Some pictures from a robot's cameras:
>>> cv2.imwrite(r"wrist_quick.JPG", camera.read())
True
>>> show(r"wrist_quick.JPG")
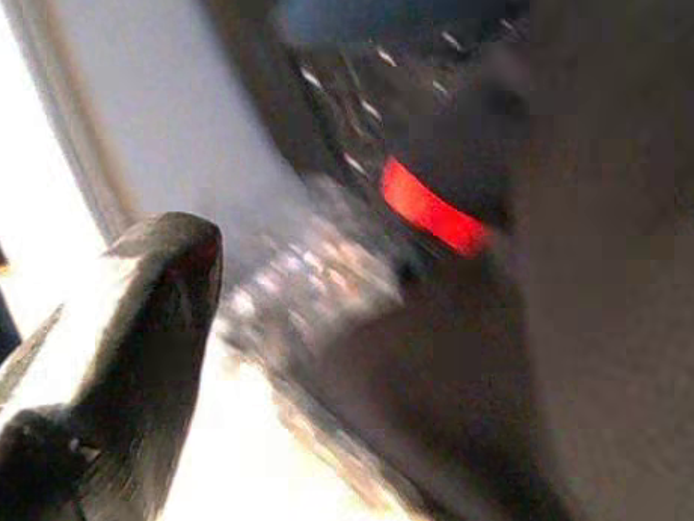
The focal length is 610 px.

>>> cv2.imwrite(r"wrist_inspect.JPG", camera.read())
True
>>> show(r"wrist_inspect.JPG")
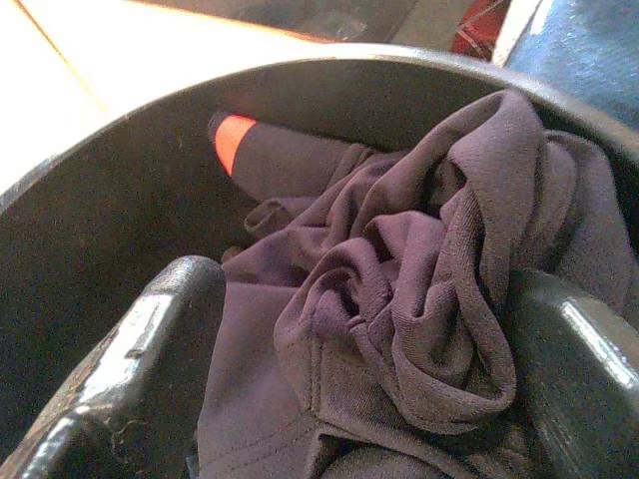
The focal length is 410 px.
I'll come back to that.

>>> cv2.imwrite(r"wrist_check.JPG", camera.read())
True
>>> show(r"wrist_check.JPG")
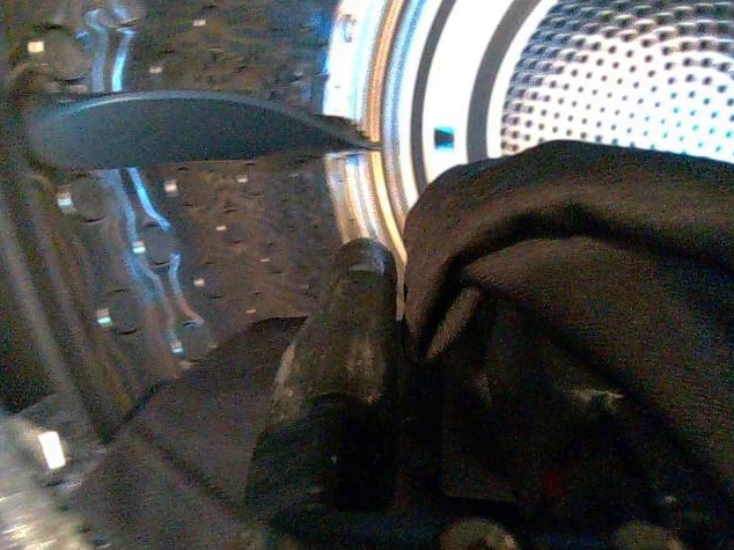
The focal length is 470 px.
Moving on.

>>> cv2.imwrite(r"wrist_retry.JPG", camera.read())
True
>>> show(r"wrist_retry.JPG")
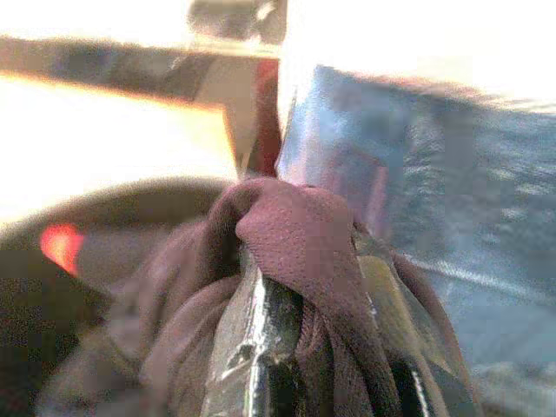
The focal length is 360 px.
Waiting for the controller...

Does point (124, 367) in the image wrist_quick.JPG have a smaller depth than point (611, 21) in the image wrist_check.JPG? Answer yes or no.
yes
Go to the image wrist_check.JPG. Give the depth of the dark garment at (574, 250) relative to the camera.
0.061m
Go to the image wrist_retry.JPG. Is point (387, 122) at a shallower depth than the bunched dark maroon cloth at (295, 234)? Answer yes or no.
no
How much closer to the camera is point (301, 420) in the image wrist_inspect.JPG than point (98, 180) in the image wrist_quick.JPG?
0.103m
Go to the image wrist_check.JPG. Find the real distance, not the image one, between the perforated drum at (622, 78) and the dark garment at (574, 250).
0.442m
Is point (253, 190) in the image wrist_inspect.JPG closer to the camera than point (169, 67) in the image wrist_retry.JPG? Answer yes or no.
yes
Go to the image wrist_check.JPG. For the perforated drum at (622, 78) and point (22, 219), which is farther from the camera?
the perforated drum at (622, 78)
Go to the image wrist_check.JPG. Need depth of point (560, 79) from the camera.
0.435m
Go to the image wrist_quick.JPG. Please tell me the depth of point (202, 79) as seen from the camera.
0.254m
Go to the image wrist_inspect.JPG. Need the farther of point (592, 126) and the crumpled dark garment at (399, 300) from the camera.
point (592, 126)
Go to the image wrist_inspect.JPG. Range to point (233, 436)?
0.126m
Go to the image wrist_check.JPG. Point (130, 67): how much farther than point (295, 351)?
0.198m
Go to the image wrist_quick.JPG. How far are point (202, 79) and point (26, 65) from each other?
0.069m
